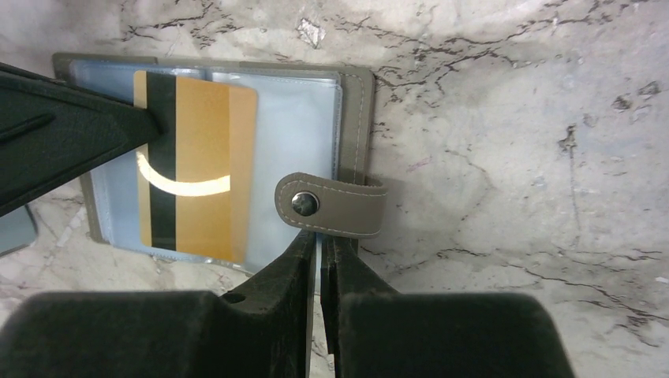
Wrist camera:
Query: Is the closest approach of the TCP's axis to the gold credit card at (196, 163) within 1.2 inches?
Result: Nope
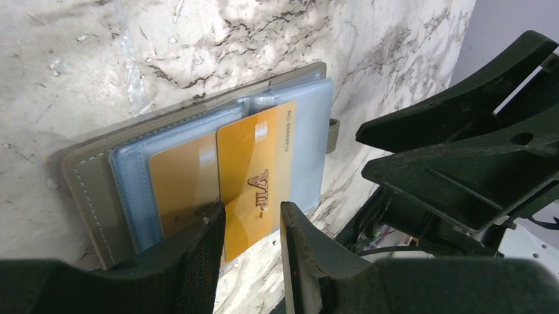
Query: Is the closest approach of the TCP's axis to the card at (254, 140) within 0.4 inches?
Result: Nope
